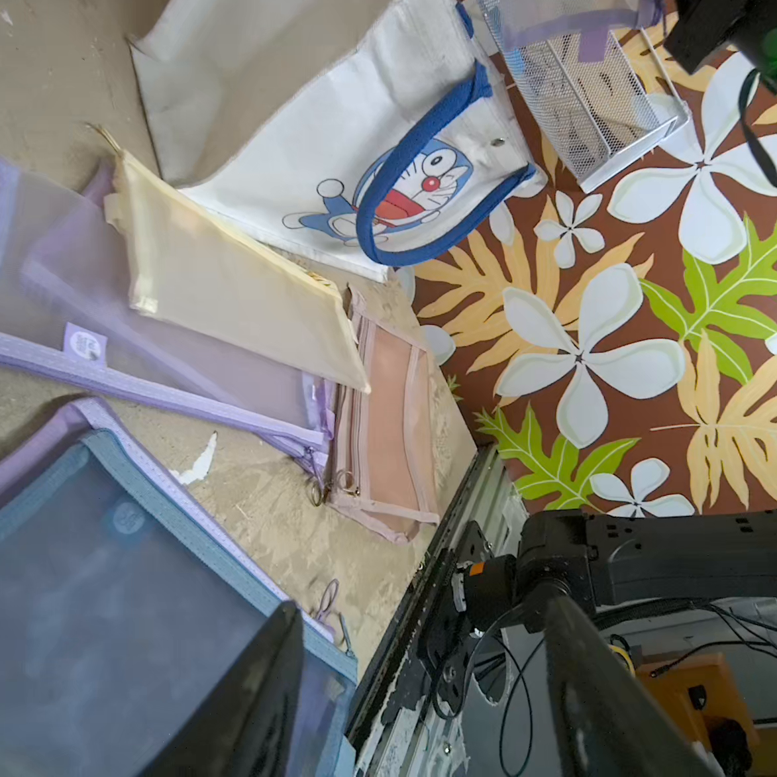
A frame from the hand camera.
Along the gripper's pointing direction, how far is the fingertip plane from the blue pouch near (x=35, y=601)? Approx. 6.6 centimeters.
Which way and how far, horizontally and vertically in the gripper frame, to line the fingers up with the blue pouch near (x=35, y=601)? Left by 16.7 centimeters, down by 7.9 centimeters.
